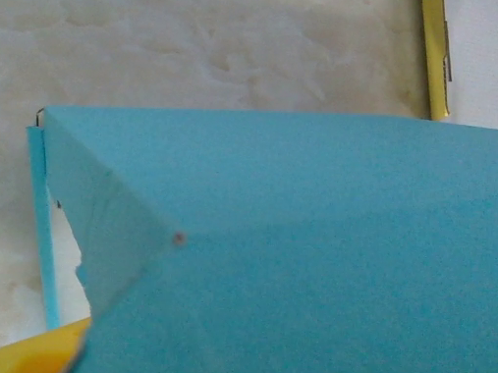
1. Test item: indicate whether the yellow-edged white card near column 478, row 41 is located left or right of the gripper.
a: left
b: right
b: right
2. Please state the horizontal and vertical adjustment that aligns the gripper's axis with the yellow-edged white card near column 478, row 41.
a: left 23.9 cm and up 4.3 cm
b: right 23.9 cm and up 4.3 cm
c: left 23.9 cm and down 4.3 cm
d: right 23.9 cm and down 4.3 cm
b: right 23.9 cm and up 4.3 cm
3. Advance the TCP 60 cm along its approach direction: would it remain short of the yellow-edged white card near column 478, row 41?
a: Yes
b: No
b: No
